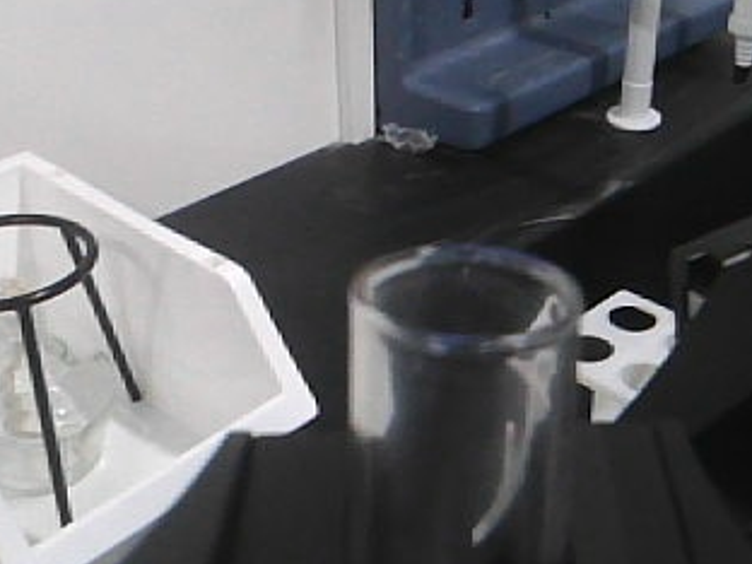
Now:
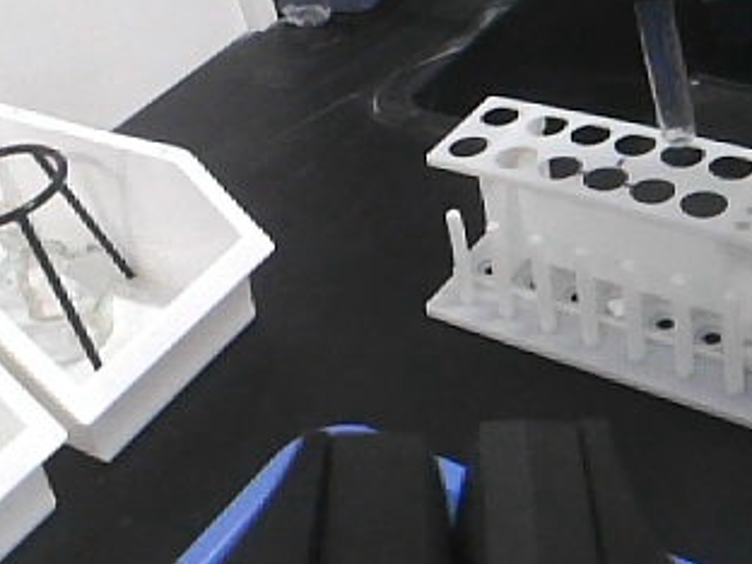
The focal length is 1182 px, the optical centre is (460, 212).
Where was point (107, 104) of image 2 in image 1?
[162, 187]
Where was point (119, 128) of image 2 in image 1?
[168, 220]
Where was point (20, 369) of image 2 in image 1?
out of view
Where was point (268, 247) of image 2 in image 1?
[310, 411]
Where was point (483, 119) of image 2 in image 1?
[608, 316]
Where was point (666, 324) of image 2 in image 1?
out of view
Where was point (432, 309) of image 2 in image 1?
hidden
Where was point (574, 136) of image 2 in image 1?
hidden
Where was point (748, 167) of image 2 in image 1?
out of view
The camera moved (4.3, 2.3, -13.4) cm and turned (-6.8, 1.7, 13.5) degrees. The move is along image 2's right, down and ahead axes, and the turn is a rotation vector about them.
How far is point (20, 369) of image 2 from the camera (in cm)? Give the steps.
In image 1: out of view, so can't triangulate
Depth ≈ 59.8 cm
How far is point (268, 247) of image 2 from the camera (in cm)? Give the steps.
In image 1: (310, 411)
Lens distortion: small
Without the rotation = (310, 411) rotated by (6.8, -1.7, -13.5) degrees = (311, 304)
Disparity in y = 304 - 247 = 57 px
Pixels from centre = 304 - 212 = 92 px
Depth = (focal length * move down - pixels from centre * move ahead) / disparity = (1182 * 2.3 - 92 * (-13.4)) / 57 = (2718.6 - (-1232.8)) / 57 = 3951.4 / 57 = 69.3 cm
